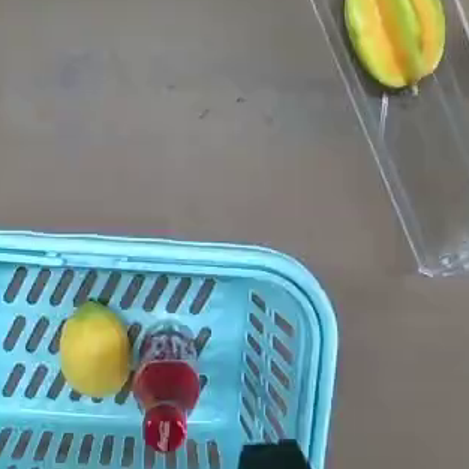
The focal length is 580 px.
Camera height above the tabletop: 53.3 cm.
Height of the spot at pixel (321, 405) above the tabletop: 17.9 cm.
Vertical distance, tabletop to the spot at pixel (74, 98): 0.0 cm.
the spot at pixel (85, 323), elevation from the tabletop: 5.0 cm.
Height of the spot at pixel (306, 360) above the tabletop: 17.0 cm.
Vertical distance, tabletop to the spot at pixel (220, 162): 0.0 cm.
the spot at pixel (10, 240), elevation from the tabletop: 17.9 cm.
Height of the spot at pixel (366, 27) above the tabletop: 5.1 cm.
